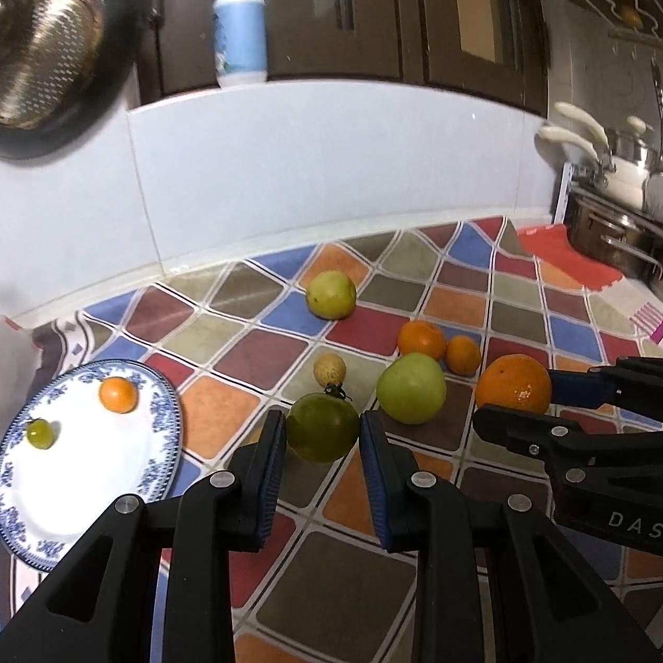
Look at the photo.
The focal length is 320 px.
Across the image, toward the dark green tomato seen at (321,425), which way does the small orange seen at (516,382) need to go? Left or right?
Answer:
left
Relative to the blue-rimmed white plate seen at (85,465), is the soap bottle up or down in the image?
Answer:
up
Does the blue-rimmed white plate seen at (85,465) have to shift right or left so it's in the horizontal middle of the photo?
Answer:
right
